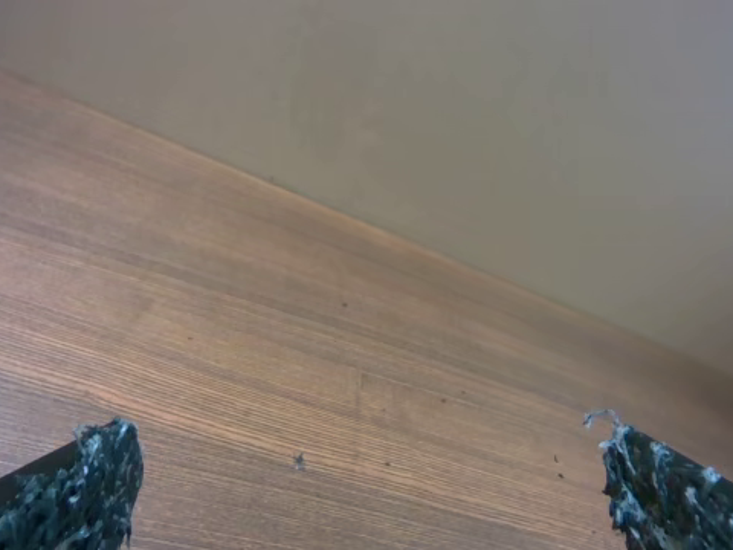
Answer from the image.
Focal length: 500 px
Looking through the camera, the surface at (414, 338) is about 46 centimeters away.
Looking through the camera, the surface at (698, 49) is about 53 centimeters away.
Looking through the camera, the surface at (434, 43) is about 53 centimeters away.
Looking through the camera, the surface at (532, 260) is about 67 centimeters away.
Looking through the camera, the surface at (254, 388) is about 33 centimeters away.
